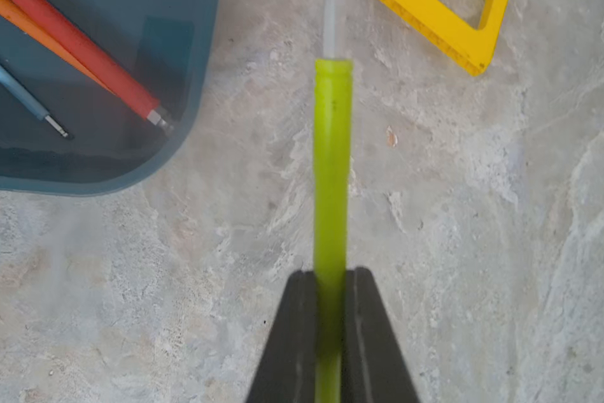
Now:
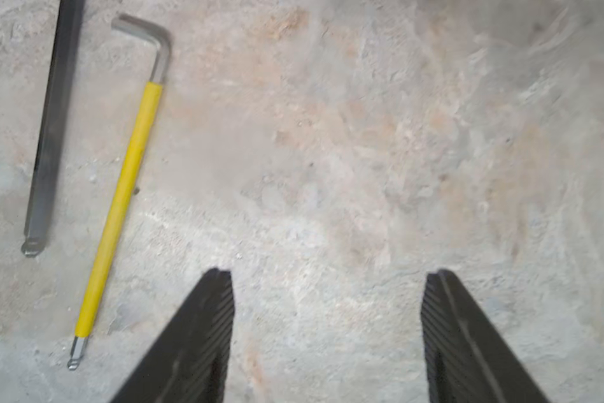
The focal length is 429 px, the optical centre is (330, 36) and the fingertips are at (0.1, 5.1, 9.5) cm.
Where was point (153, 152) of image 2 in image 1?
out of view
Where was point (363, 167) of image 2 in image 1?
[125, 398]
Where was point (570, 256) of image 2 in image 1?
out of view
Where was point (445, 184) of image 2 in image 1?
[212, 389]
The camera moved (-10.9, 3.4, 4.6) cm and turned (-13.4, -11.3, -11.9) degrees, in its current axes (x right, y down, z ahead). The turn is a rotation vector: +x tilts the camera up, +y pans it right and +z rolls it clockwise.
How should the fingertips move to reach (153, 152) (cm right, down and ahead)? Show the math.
Match in image 1: out of view, so can't triangulate
Depth by eye ≈ 24.8 cm
Right of the camera ≈ -10.2 cm
Down from the camera ≈ 6.2 cm
Offset = (right, down, depth) - fingertips = (-10.2, 6.2, 24.8) - (0.1, 5.1, 9.5) = (-10.3, 1.1, 15.3) cm
Would closing now pinch that exact spot? no
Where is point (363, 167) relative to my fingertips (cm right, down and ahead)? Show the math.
Match in image 1: (125, 398)
Lens distortion: small
Corrected for the turn = (125, 398) rotated by (13.4, 11.3, 11.9) degrees = (194, 204)
Disparity in x = 194 - 363 = -169 px
Pixels from centre = 194 - 330 = -136 px
Depth = (focal length * move right - pixels from centre * move ahead) / disparity = (429 * (-10.9) - (-136) * 4.6) / (-169) = (-4676.1 - (-625.6)) / (-169) = -4050.5 / (-169) = 24.0 cm
Right of the camera ≈ 1.9 cm
Down from the camera ≈ 6.8 cm
Offset = (right, down, depth) - fingertips = (1.9, 6.8, 24.0) - (0.1, 5.1, 9.5) = (1.8, 1.7, 14.5) cm
Would closing now pinch that exact spot? no
